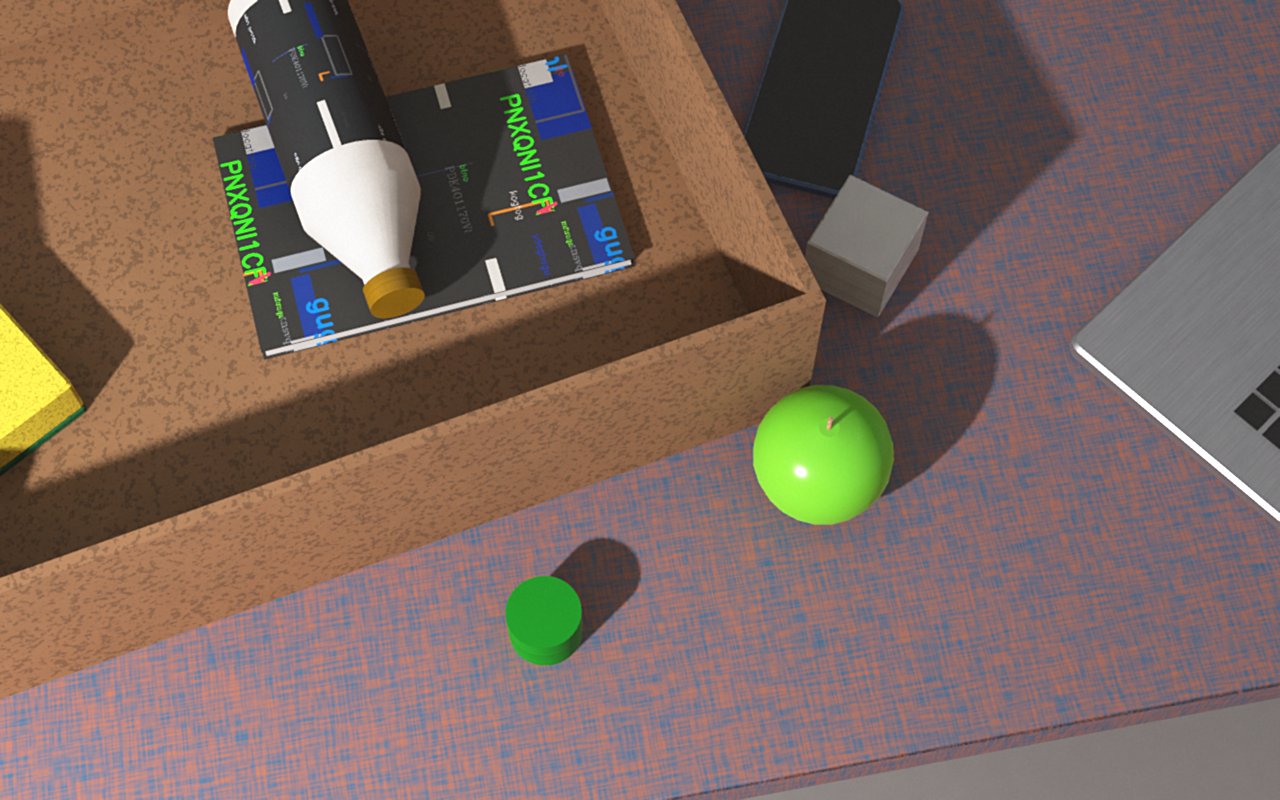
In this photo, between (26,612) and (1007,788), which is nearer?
(26,612)

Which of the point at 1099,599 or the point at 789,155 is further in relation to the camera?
the point at 789,155

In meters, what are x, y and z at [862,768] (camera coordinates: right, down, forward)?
(0.112, 0.186, 0.940)

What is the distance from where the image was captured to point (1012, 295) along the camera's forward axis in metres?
1.047

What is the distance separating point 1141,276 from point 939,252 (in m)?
0.112

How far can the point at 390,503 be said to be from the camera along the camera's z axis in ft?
3.015

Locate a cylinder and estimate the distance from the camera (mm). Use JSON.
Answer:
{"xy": [544, 620], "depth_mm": 933}

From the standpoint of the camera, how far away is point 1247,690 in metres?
0.949

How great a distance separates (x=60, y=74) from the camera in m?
1.107

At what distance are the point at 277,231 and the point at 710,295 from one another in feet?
0.806

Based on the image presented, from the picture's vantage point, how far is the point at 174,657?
0.954 meters

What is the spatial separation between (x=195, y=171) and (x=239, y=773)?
1.166ft

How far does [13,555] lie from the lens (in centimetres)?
97.5

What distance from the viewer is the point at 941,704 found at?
3.097ft

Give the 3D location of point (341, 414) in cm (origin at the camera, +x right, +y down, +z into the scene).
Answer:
(-16.1, 0.8, 101.0)

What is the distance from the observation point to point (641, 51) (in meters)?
1.069

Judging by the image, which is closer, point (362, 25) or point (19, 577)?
point (19, 577)

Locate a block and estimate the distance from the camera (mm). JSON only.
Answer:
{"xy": [864, 245], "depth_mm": 1011}

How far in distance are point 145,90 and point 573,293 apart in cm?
28.9
